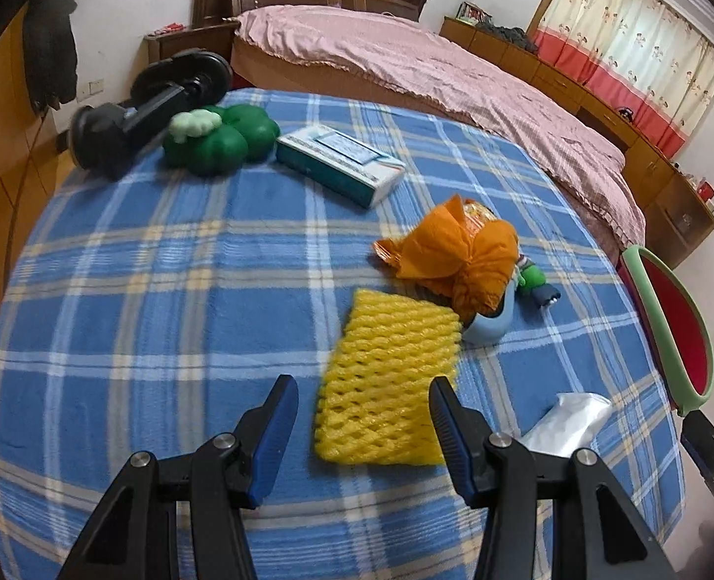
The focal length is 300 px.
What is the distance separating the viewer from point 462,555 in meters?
0.09

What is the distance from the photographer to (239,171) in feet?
0.66

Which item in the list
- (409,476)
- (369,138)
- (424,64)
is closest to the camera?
(409,476)

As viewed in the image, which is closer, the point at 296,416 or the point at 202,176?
the point at 296,416

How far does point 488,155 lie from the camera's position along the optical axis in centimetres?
31.7

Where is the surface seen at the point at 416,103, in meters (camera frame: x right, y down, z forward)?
(0.165, -0.540, 0.744)

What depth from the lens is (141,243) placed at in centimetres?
14.9

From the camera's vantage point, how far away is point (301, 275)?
0.16 metres

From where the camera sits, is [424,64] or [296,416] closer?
[296,416]

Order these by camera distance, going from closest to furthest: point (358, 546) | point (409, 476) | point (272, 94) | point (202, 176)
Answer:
point (358, 546), point (409, 476), point (202, 176), point (272, 94)

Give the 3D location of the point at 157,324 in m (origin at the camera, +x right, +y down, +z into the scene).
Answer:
(-0.099, 0.016, 0.126)

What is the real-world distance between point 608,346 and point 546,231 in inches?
4.84

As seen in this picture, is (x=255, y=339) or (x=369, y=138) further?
(x=369, y=138)

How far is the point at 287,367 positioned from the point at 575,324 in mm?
205

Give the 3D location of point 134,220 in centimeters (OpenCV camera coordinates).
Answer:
(-14.7, -4.8, 15.7)

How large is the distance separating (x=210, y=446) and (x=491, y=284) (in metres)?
0.14

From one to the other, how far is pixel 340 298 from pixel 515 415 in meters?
0.11

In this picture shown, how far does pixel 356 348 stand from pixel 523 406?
3.94 inches

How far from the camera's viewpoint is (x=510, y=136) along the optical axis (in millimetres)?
653

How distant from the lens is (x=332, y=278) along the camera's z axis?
0.16m

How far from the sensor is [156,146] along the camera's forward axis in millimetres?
205

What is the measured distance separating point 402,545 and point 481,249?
149mm

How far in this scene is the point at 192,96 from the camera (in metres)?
0.20
